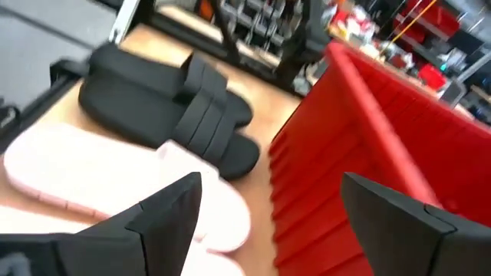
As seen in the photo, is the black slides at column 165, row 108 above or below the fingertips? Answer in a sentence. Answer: The black slides at column 165, row 108 appears above the fingertips in the photo.
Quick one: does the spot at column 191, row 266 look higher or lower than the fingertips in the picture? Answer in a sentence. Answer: The spot at column 191, row 266 is lower in the picture.
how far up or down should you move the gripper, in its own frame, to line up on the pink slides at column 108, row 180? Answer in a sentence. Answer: The TCP, moving up or down in the end effector's frame to center on the pink slides at column 108, row 180, needs to go 70 millimeters down.
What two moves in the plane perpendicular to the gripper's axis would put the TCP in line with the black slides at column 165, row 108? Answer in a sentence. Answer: It's 125 millimeters to the left and 27 millimeters down in the gripper's frame.
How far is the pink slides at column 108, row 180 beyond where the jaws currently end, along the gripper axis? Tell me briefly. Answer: 120 millimeters.
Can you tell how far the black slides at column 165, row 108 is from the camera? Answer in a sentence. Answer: It's roughly 349 millimeters from the lens.
